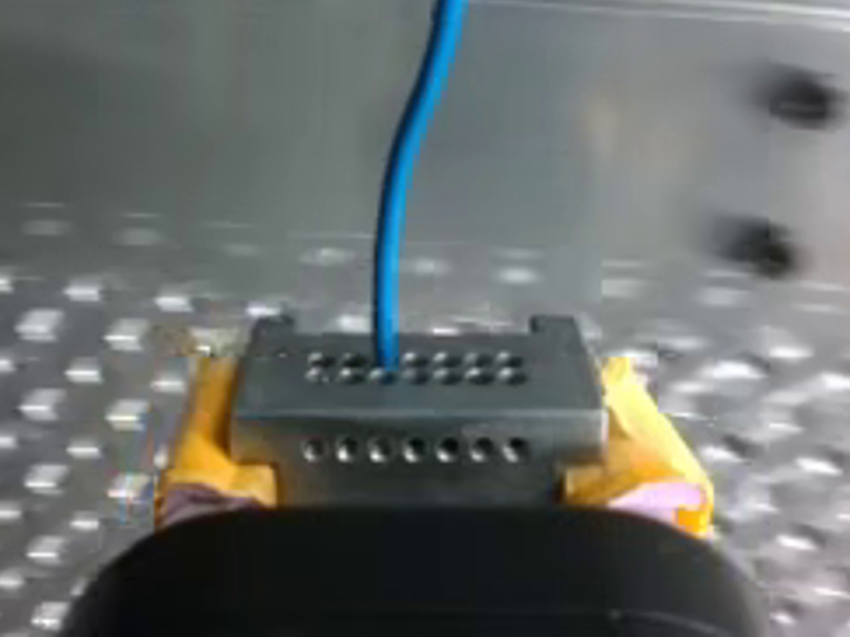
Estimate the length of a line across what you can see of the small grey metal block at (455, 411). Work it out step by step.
Actual size ≈ 4.0 cm
Opposite edges: (232, 411), (603, 411)
Apparent size = 603 - 232 = 371 px
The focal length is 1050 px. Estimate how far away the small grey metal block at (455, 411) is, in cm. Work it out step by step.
Depth = focal length × actual size / apparent size = 1050 × 4.0 / 371 = 11.3 cm
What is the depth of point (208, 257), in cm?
22.0
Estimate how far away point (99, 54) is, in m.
0.21
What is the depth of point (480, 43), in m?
0.20
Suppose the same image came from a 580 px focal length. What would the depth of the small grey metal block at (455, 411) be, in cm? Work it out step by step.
Depth = focal length × actual size / apparent size = 580 × 4.0 / 371 = 6.3 cm
